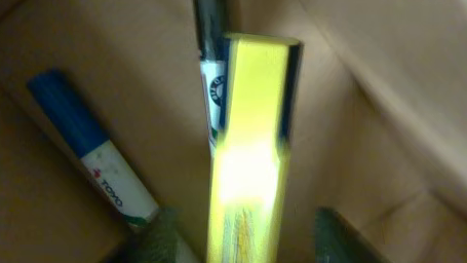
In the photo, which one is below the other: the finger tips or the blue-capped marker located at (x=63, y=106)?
The finger tips.
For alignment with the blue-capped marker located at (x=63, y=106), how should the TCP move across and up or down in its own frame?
7.9 cm left and 1.0 cm up.
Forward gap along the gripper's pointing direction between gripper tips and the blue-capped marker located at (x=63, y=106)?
Approx. 5.5 cm.
